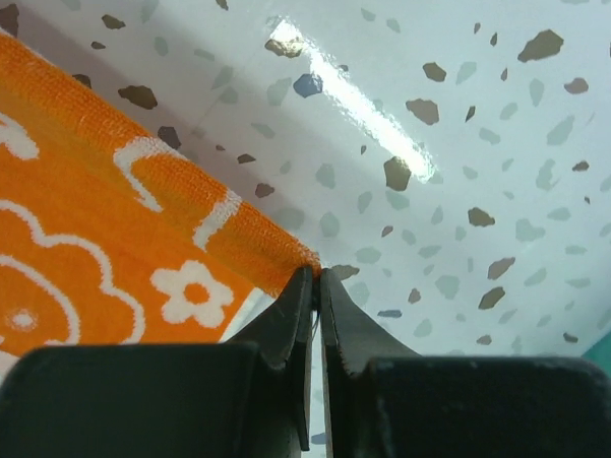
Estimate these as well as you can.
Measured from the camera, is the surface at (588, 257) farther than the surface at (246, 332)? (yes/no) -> Yes.
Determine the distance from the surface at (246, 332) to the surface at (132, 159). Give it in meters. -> 0.091 m.
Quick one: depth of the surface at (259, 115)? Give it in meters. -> 0.217 m.
